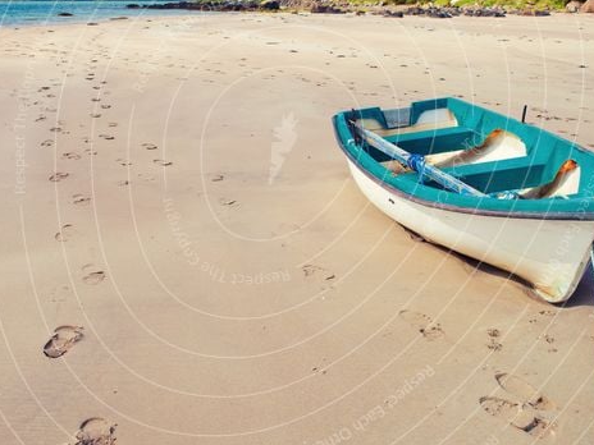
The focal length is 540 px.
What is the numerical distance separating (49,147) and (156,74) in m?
7.00

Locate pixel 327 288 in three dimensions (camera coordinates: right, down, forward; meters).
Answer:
(0.34, 0.74, 6.23)

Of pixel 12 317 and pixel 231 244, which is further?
pixel 231 244

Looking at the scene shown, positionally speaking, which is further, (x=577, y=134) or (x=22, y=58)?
(x=22, y=58)

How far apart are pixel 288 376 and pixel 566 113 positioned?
10.6 metres

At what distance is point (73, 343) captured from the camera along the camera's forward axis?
5.23m

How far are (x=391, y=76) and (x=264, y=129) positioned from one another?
6.66 metres

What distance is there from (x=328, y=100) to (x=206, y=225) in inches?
285

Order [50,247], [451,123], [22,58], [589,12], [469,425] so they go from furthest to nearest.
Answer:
[589,12]
[22,58]
[451,123]
[50,247]
[469,425]

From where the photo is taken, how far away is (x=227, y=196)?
8362 millimetres

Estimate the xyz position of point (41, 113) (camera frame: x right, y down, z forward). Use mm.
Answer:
(-5927, -2544, 12189)

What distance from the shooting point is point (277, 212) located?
311 inches

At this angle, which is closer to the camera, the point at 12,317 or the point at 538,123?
the point at 12,317

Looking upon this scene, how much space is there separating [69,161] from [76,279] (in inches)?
155

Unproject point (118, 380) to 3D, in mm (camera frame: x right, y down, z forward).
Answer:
(-1581, 1388, 4831)

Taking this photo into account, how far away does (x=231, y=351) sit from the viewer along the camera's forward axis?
5.27m

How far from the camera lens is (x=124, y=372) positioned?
4919 mm

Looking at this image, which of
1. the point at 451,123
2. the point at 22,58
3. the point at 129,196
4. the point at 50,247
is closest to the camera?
the point at 50,247

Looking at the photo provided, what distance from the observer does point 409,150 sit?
9.38 m

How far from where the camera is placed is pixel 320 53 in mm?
20012

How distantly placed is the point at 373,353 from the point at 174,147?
254 inches

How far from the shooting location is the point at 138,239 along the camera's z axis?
7.09 metres

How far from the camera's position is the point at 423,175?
7.87 metres
